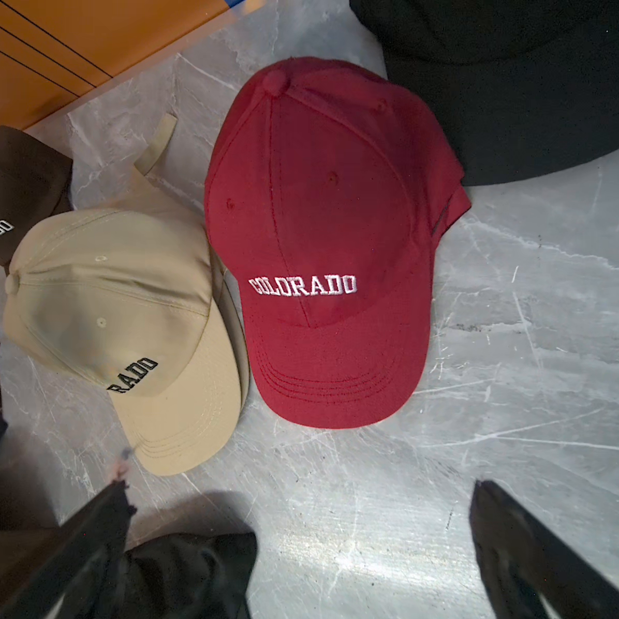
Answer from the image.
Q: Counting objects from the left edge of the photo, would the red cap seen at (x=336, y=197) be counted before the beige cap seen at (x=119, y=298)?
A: no
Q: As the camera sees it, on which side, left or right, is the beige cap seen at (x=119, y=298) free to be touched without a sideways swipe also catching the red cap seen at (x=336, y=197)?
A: left
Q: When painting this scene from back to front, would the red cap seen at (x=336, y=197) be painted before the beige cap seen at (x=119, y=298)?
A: no
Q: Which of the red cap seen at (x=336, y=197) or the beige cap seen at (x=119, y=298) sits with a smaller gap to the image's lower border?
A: the beige cap
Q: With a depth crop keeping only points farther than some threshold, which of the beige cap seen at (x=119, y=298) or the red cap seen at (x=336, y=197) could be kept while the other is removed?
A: the beige cap
